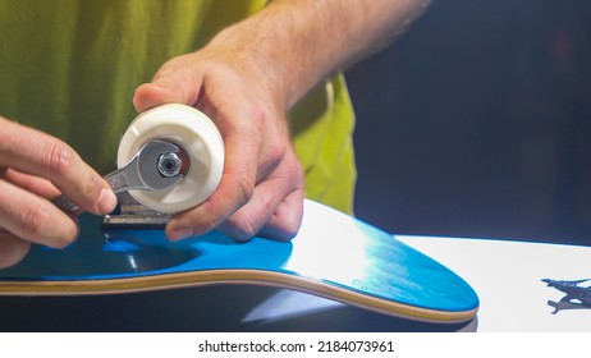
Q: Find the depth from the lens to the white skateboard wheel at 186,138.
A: Roughly 638 mm from the viewpoint.
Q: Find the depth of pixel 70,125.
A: Roughly 828 mm from the viewpoint.
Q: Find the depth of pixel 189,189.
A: Roughly 649 mm from the viewpoint.
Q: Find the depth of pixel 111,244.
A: Roughly 701 mm from the viewpoint.
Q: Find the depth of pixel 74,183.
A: Roughly 631 mm from the viewpoint.
